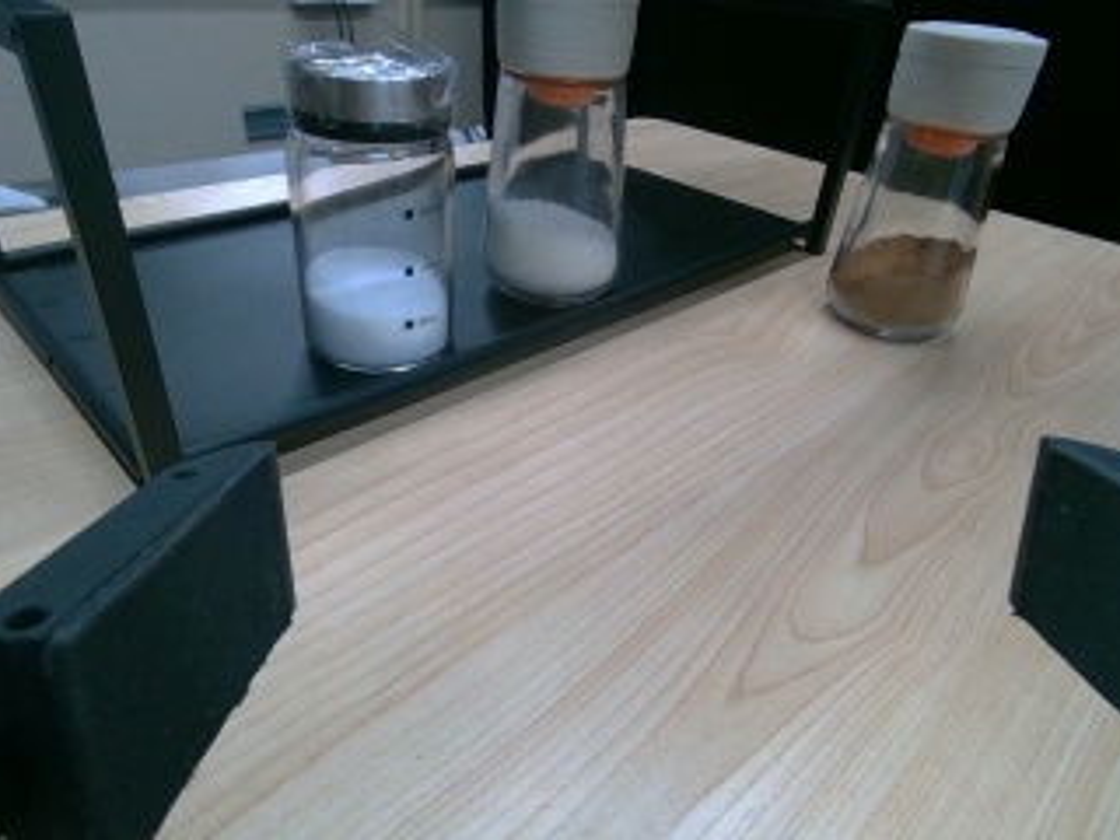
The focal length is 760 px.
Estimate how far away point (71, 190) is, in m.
0.177
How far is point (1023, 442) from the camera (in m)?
0.314
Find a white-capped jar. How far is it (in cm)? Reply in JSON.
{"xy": [964, 64], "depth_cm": 31.3}
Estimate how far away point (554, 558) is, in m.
0.231
